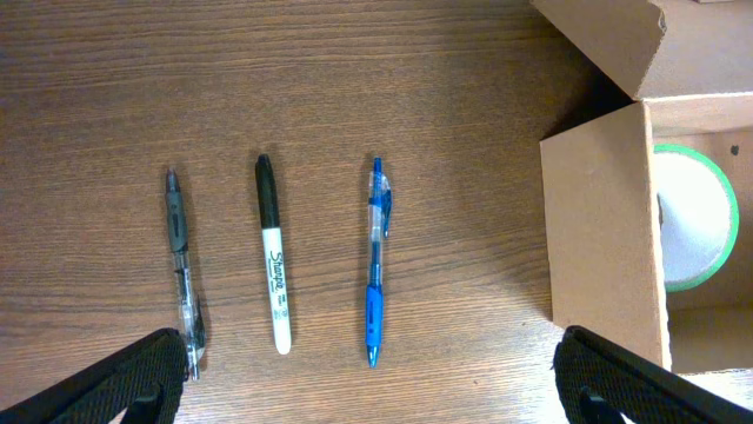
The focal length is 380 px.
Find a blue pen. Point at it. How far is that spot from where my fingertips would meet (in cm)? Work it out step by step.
Where the fingertips would meet: at (373, 348), depth: about 9.5 cm
Blue pen: at (380, 192), depth: about 26.5 cm
Ahead = object depth - fingertip depth = 26.5 - 9.5 = 17.0 cm
Right of the fingertips: about 0.3 cm
Down from the fingertips: about -4.8 cm
Total distance = sqrt(ahead^2 + right^2 + down^2) = sqrt(17.0^2 + 0.3^2 + (-4.8)^2) = 17.7 cm
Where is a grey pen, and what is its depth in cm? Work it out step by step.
Pixel: (190, 307)
Edges: (169, 170), (199, 377)
Apparent size = sqrt((199 - 169)^2 + (377 - 170)^2) = 209 px
Physical size: about 14.5 cm
Depth = focal length * physical size / apparent size = 380 * 14.5 / 209 = 26.4 cm
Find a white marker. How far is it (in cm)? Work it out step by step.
Pixel: (265, 178)
Edges: (262, 154), (285, 353)
Apparent size = sqrt((285 - 262)^2 + (353 - 154)^2) = 200 px
Physical size: about 13.7 cm
Depth = focal length * physical size / apparent size = 380 * 13.7 / 200 = 26.0 cm
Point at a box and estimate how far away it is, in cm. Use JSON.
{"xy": [667, 46], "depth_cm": 17.9}
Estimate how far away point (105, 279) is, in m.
0.262
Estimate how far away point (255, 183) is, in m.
0.262
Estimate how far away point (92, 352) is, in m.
0.261
